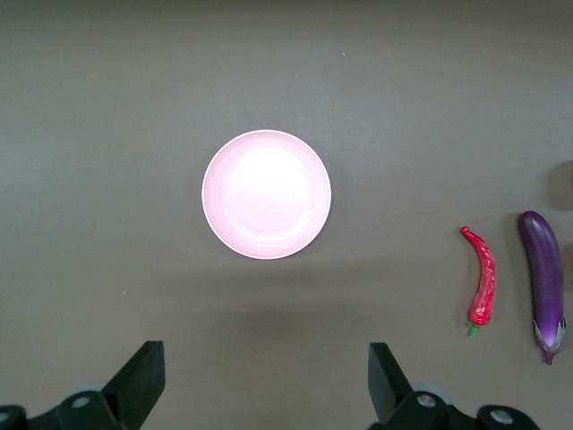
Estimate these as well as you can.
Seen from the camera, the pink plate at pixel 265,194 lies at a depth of 54.7 cm.
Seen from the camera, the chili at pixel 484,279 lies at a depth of 54.3 cm.
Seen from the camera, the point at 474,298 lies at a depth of 55.4 cm.
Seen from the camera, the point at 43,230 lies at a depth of 55.8 cm.
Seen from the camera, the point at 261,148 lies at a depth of 54.1 cm.
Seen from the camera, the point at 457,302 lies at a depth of 56.1 cm.
